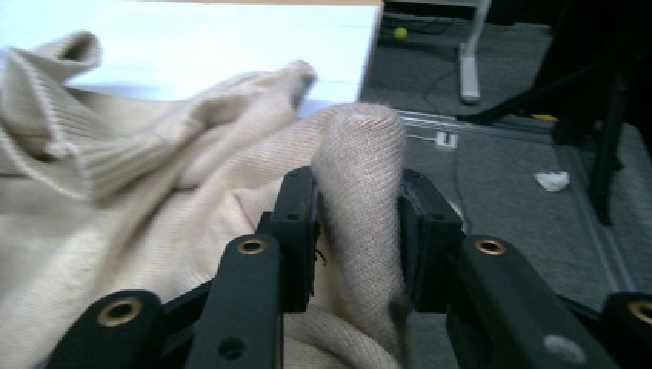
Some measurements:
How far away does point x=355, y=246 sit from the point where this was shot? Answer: 8.9 cm
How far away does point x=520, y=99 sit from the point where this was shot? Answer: 114.2 cm
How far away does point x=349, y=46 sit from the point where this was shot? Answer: 30.4 cm
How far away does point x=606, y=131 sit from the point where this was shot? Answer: 97.0 cm
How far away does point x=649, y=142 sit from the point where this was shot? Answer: 112.5 cm
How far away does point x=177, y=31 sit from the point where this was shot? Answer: 34.3 cm
